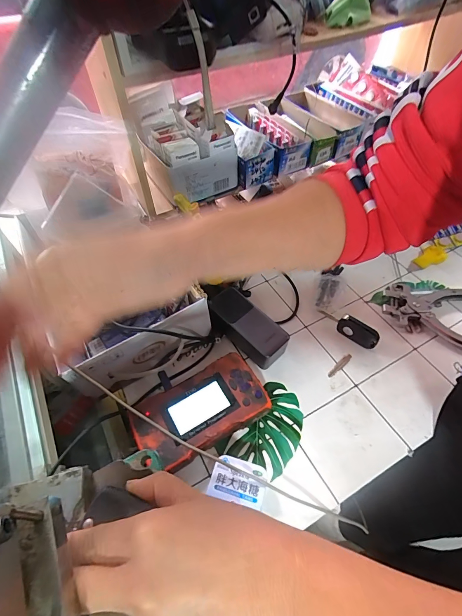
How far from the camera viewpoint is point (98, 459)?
1.738 feet

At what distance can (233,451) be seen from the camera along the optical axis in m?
0.41

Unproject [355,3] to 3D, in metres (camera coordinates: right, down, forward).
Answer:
(0.190, -0.466, 0.482)

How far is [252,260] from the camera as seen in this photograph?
23.8 cm

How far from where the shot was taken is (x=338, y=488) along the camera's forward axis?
0.38 m

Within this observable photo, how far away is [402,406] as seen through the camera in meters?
0.44

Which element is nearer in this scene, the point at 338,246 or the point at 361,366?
the point at 338,246

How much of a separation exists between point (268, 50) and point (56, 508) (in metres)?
0.54

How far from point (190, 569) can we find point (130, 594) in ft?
0.09

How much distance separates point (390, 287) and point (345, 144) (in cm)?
28.0

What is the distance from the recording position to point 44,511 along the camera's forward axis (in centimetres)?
16.2

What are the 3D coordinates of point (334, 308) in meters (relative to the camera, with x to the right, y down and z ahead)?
(0.173, 0.000, 0.528)

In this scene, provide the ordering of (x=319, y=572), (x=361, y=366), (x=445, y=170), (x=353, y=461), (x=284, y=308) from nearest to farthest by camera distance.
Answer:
(x=319, y=572)
(x=445, y=170)
(x=353, y=461)
(x=361, y=366)
(x=284, y=308)

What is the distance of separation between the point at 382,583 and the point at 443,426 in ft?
1.08

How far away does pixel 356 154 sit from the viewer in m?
0.27

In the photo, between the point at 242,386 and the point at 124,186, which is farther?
the point at 124,186

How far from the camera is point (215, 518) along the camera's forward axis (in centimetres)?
16.9

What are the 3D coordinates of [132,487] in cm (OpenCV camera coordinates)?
(-6.4, 11.6, 20.4)

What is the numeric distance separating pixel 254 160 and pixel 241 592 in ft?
1.76

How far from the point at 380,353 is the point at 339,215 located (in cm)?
29.9

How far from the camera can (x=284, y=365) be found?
0.48 meters

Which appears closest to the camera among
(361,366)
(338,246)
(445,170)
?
(445,170)

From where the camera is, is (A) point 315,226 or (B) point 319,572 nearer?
(B) point 319,572
